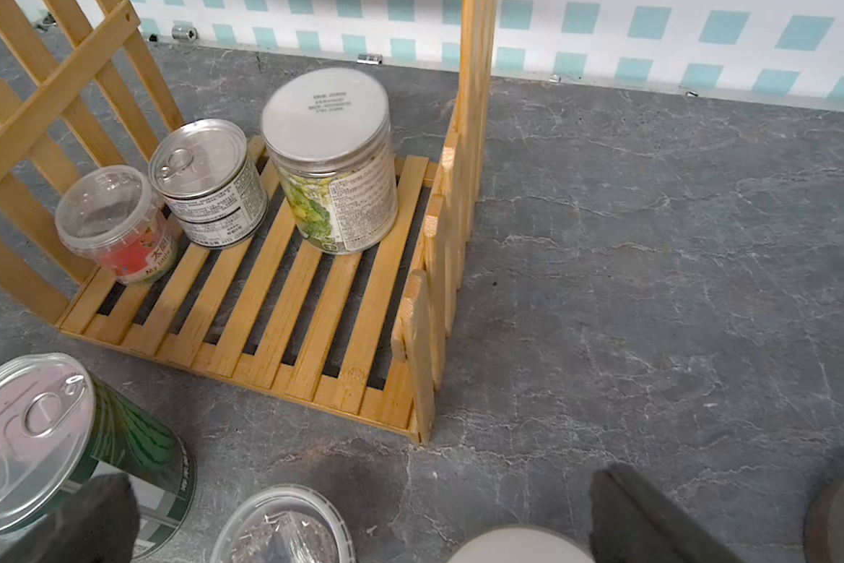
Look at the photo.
Operator: how far left right up down to get on the white-lidded jar at (325, 118)
Options: 26 millimetres left, 9 millimetres up | 26 millimetres right, 9 millimetres up
Robot: 26 millimetres left, 9 millimetres up
Operator: Tell me the sideways offset of the green can at (41, 429) relative to the end effector.
Options: 150 millimetres right | 150 millimetres left
Robot: 150 millimetres left
Operator: Looking at this photo, what's the depth of the green can at (41, 429)?
Options: 1028 millimetres | 226 millimetres | 482 millimetres
Robot: 226 millimetres
Operator: fingertips to the white-lidded jar at (325, 118), forward component along the gripper's pointing direction only?
Options: 530 millimetres | 253 millimetres
Robot: 253 millimetres
